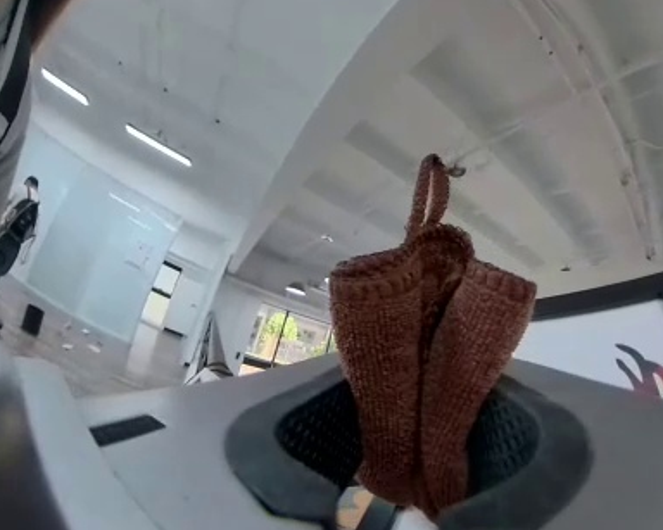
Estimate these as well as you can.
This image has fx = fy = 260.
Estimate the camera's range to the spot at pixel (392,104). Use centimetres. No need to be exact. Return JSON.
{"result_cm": 263}
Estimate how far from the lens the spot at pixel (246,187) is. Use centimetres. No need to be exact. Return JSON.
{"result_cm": 561}
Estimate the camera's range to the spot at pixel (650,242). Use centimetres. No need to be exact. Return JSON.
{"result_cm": 240}
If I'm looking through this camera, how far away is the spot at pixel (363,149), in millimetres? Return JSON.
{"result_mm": 3570}
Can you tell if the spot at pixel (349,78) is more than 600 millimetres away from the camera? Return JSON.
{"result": true}
